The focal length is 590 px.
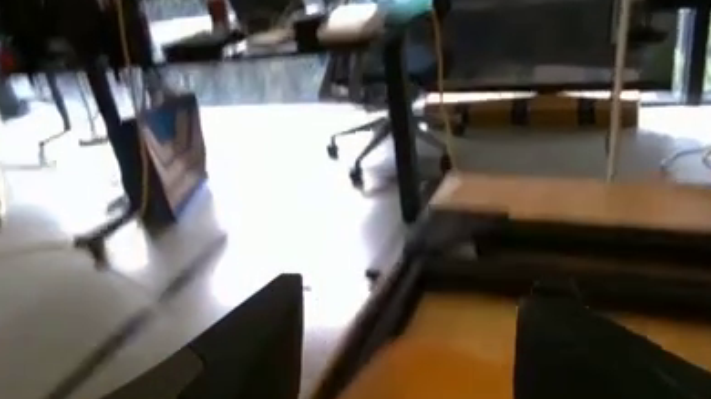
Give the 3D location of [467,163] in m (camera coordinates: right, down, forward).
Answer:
(0.483, -0.158, 2.585)

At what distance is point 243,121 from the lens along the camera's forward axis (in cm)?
340.2

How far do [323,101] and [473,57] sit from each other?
2.749 feet

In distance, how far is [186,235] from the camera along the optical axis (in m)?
2.44

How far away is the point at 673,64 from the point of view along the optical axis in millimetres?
2744

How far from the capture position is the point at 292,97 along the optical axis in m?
3.29

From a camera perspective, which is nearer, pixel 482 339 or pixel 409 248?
pixel 482 339

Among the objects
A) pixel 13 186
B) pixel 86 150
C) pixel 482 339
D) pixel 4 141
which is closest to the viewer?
pixel 482 339

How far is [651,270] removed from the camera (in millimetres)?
358

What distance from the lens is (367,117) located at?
314.3 centimetres

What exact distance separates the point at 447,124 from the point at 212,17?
1.14 meters

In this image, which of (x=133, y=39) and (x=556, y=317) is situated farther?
(x=133, y=39)

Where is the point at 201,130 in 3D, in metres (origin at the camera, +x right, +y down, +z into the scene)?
(-0.743, -0.334, 2.818)

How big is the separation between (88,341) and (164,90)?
126.5cm

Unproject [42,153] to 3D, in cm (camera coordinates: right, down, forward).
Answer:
(-202.4, -29.5, 372.5)

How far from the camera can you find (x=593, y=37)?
2.87 metres

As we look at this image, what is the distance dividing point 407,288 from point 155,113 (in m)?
2.36

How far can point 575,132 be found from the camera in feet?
8.94

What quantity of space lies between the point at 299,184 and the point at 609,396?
8.764 ft

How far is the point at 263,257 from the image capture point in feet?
7.22

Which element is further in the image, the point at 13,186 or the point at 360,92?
the point at 13,186

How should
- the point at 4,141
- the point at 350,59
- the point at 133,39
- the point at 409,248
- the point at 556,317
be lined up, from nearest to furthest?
the point at 556,317, the point at 409,248, the point at 133,39, the point at 350,59, the point at 4,141

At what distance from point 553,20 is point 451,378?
2.94 m
